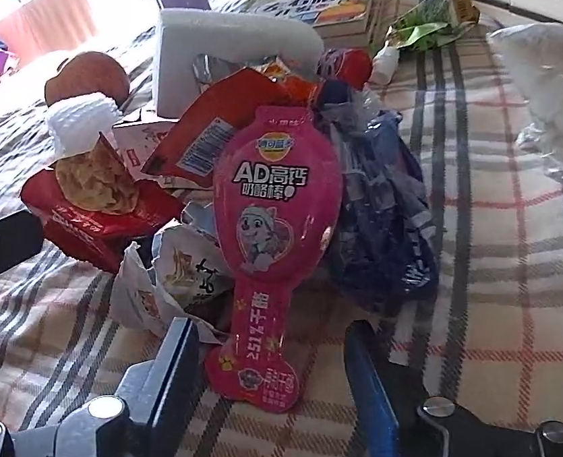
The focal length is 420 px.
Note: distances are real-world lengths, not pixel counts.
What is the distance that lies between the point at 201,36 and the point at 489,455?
0.178m

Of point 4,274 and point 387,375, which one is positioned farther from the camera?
point 4,274

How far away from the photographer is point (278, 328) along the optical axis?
0.139 m

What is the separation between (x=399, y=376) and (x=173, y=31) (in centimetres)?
16.5

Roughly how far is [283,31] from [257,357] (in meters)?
0.142

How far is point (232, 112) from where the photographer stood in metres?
0.146

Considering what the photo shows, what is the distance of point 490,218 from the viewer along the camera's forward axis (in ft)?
0.545

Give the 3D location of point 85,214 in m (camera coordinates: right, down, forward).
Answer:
(-0.092, -0.007, 0.179)

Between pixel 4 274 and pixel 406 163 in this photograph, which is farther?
pixel 4 274

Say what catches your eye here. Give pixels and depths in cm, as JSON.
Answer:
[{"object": "blue bag", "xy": [377, 224], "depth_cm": 13.2}, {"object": "pink cheese-stick packet", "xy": [270, 231], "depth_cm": 13.5}, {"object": "crumpled white wrapper", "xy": [179, 278], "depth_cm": 14.5}]

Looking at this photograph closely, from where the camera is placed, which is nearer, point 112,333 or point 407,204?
point 407,204

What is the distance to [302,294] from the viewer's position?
0.170 meters

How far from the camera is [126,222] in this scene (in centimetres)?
18.9

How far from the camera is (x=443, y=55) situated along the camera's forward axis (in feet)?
0.899

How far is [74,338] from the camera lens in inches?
7.56

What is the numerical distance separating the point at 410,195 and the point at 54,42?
3997 millimetres

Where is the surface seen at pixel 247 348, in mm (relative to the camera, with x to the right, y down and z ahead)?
(-12, 42, 142)

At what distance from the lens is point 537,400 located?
107 millimetres
